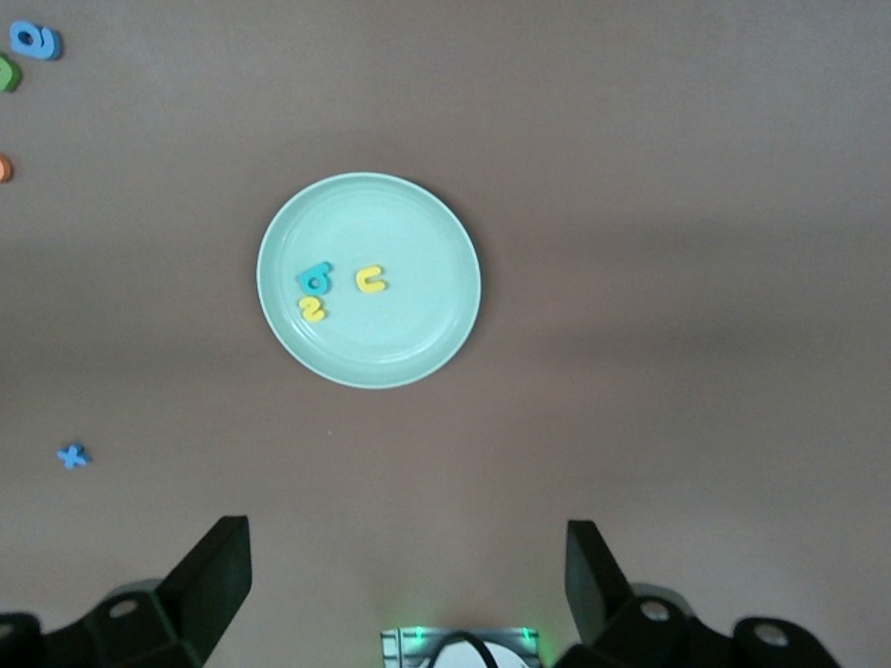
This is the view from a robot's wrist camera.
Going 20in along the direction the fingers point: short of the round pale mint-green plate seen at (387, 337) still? No
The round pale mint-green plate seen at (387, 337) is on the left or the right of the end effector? Easy: left.
